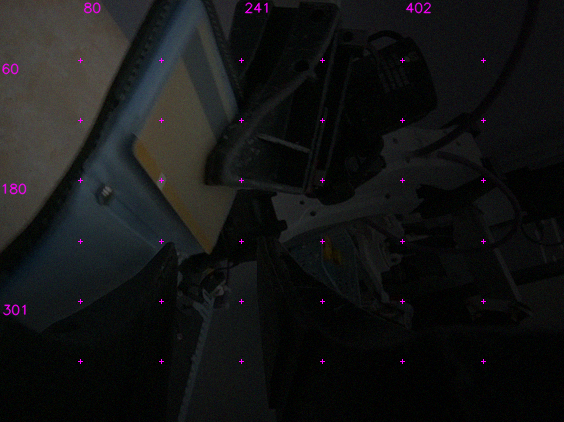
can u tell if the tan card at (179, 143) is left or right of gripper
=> Left
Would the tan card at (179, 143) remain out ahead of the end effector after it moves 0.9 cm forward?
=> Yep
